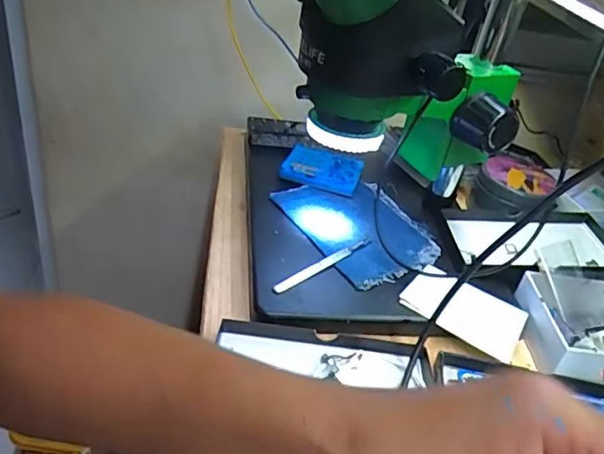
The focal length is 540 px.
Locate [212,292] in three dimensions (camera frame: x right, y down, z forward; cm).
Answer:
(-8.6, 6.2, 51.9)

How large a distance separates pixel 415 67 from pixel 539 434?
1.037 ft

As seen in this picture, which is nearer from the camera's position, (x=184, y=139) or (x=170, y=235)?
(x=184, y=139)

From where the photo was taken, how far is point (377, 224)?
0.586m

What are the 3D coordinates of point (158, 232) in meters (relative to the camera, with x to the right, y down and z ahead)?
(-0.276, 0.012, 1.049)

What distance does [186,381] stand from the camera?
254 mm

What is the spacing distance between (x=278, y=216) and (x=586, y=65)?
1.711 ft

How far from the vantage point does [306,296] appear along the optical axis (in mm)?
482

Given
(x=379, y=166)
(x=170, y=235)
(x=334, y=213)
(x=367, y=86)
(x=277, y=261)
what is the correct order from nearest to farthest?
(x=367, y=86), (x=277, y=261), (x=334, y=213), (x=379, y=166), (x=170, y=235)

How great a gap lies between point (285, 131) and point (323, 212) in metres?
0.201

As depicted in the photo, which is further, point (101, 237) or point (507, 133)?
point (101, 237)

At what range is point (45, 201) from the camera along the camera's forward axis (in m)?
1.030

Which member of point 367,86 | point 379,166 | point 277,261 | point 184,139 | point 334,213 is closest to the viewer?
point 367,86

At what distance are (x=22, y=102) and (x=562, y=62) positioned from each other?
93.9 centimetres

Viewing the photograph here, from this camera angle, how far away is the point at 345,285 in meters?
0.499

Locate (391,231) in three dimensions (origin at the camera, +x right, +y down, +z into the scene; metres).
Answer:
(0.095, 0.005, 0.578)

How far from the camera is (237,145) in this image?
0.761 m

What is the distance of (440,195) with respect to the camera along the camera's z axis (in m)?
0.622

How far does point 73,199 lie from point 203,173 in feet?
0.898

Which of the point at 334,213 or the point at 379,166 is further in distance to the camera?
the point at 379,166

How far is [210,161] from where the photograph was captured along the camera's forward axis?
0.924 meters

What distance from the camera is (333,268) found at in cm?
51.6

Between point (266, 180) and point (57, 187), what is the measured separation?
0.558 m
